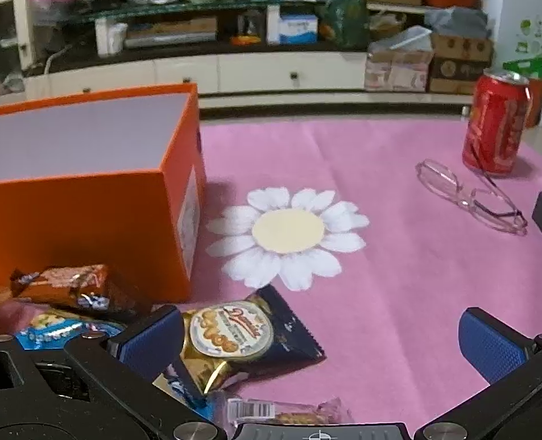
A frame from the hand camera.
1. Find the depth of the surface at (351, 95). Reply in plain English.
The surface at (351, 95) sits about 161.8 centimetres away.
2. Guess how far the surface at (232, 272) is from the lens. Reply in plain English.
Its depth is about 32.0 centimetres.
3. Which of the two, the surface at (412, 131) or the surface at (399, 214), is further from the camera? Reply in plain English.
The surface at (412, 131), it's more distant.
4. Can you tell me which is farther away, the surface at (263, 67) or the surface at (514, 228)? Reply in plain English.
My answer is the surface at (263, 67).
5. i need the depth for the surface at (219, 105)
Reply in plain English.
Roughly 160.5 centimetres.
